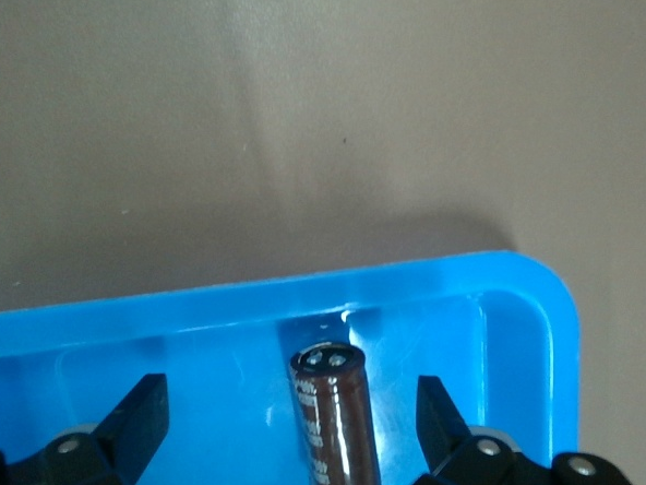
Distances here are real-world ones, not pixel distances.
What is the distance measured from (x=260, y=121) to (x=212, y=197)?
0.035 metres

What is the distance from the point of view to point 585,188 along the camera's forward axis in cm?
18.6

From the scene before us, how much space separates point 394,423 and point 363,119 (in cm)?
13.3

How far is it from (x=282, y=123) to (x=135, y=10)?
6.5cm

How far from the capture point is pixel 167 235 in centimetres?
16.4

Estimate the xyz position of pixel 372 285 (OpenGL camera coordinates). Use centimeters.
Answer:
(1.7, -1.5, -14.4)

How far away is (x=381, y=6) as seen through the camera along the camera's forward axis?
6.36 inches

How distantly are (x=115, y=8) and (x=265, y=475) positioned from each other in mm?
196

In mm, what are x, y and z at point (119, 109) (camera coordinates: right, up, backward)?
(-75, 49, -154)

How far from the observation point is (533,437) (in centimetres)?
17.6

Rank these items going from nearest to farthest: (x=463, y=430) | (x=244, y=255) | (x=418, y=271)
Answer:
(x=463, y=430) → (x=418, y=271) → (x=244, y=255)

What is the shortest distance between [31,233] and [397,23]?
0.161 meters

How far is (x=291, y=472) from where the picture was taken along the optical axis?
0.614ft

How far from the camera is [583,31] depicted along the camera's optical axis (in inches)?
6.87

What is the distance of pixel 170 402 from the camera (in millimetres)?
173

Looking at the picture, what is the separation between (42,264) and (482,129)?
0.600ft

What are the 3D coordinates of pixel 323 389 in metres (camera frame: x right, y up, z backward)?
(0.000, -0.053, -0.154)

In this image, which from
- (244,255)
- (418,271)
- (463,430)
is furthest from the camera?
(244,255)

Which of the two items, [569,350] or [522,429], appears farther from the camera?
[522,429]

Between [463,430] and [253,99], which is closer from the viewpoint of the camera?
[463,430]

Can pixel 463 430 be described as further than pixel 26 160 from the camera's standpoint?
No

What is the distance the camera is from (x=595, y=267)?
0.193m

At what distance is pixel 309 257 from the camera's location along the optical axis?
173 millimetres
